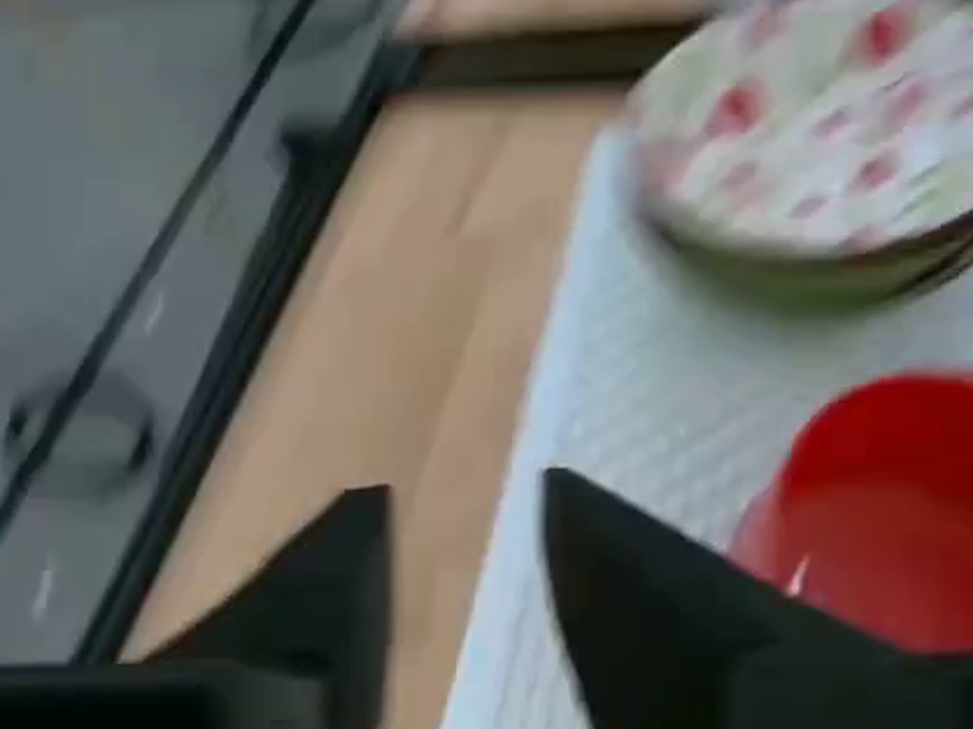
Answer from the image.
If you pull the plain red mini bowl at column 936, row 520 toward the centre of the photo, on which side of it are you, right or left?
left
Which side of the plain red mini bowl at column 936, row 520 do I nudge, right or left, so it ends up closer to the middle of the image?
right
